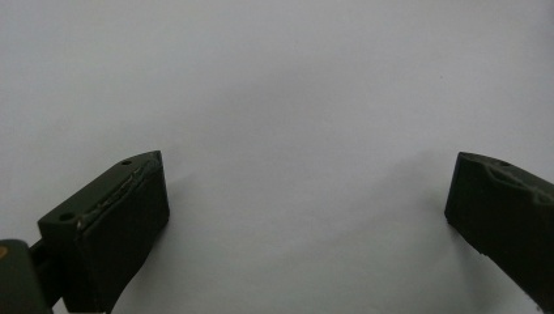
Depth-wise, of point 212,84 and point 339,226, the nearer is point 339,226.
The distance of point 292,138 from point 387,62 is about 6.1 centimeters.
Seen from the camera, point 387,62 lies at a depth of 13.6 centimeters.
Taking depth into account, point 133,292 and point 268,259 are 5.2 centimeters apart.
Measured from the camera, point 292,138 is 12.3 centimeters away.
A straight line from point 212,84 to point 86,149 would be 6.2 centimeters long.
